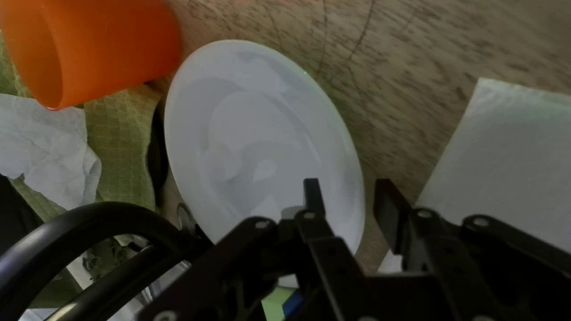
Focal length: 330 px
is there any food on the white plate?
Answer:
no, the plate looks empty.
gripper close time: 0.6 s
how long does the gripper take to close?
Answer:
the gripper takes 0.6 s to close.
Distance of the light tan wooden table seen at (424, 49) from the lens?
Answer:
0.141 m
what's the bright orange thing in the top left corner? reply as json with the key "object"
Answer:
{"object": "cup"}
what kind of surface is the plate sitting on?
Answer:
a scratched wooden surface
